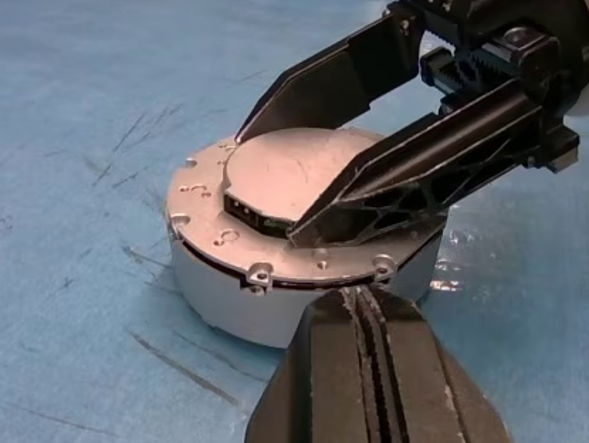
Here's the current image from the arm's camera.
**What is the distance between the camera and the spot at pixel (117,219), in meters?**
0.231 m

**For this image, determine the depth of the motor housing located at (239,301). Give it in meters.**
0.165 m

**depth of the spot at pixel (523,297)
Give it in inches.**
8.0 in

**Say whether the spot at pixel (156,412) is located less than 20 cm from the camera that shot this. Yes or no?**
Yes

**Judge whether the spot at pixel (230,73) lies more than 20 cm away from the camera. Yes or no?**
Yes

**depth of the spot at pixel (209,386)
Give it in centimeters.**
16.5 cm

